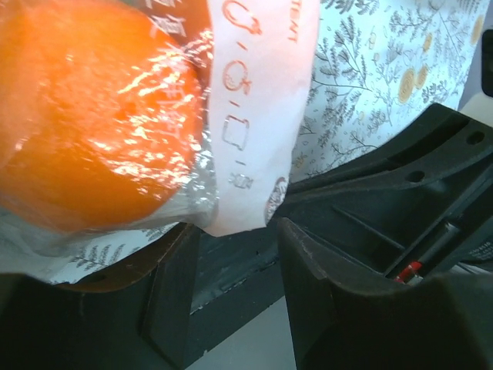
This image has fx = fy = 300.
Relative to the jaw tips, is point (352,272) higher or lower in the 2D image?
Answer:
lower
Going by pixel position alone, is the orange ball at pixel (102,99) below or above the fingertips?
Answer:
above
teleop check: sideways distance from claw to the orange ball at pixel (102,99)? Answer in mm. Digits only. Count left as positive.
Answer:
31
